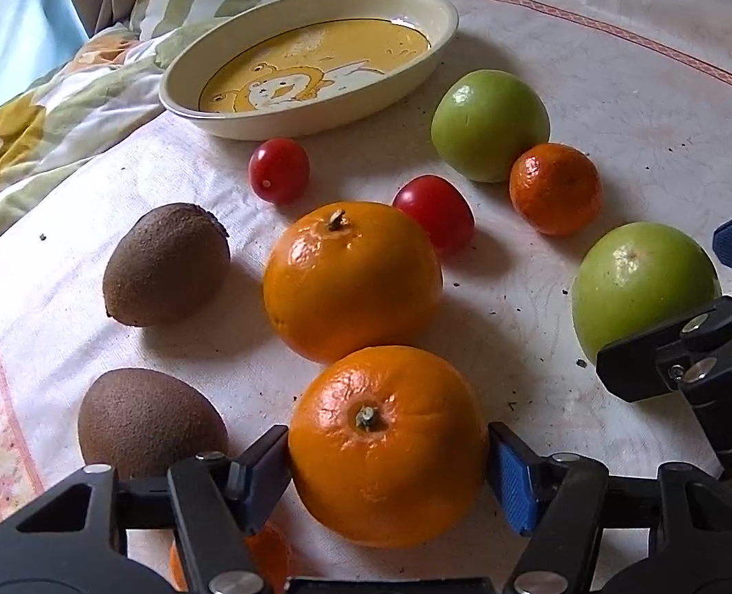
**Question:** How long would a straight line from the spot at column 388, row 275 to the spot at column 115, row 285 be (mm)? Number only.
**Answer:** 119

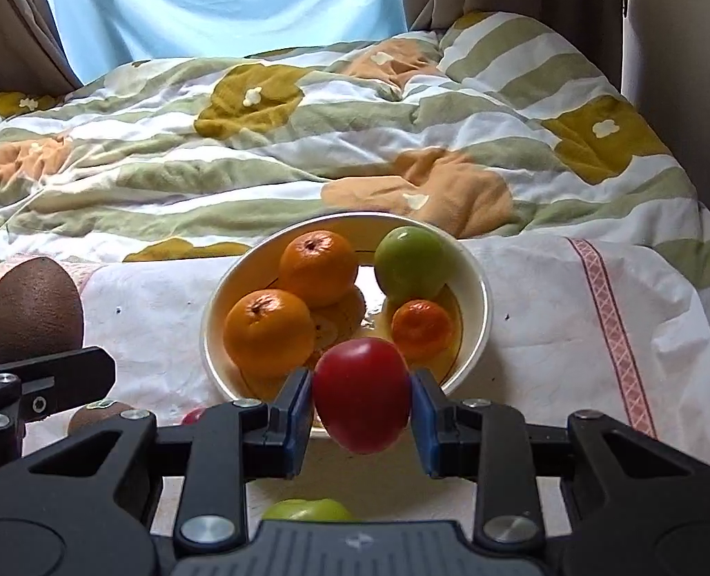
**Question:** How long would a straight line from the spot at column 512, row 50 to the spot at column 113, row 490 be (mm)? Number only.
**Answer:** 1127

